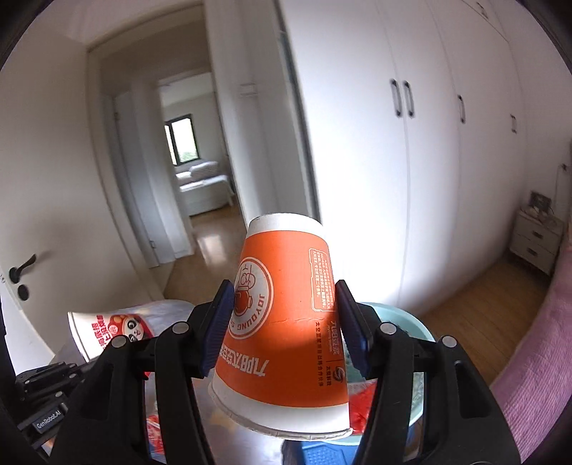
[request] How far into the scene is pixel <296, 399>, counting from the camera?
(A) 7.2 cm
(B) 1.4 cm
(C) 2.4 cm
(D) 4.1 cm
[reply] A
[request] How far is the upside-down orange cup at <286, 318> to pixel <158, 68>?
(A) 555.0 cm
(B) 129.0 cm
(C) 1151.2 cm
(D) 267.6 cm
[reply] D
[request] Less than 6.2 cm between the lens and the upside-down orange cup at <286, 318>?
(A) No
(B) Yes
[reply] A
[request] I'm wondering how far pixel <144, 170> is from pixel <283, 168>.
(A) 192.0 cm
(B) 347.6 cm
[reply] A
